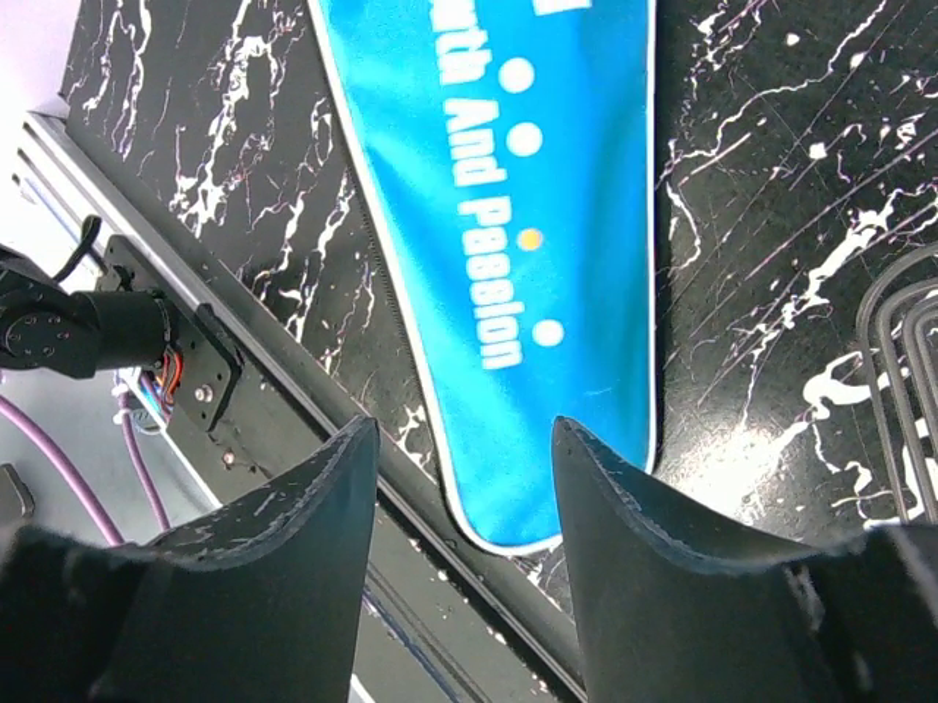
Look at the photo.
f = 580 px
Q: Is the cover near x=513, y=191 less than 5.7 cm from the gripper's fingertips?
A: no
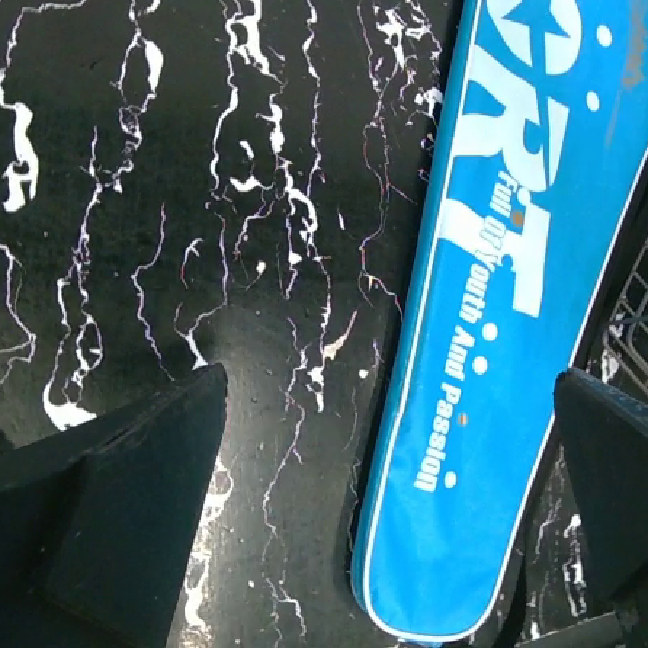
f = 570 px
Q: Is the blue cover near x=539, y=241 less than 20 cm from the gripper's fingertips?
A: no
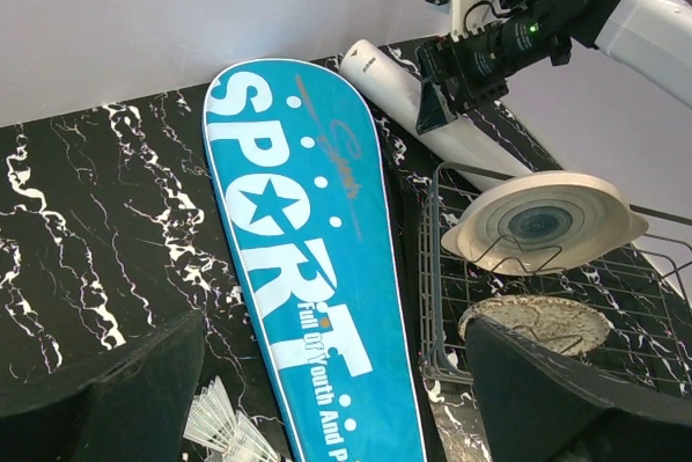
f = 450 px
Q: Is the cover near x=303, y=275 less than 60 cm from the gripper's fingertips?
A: yes
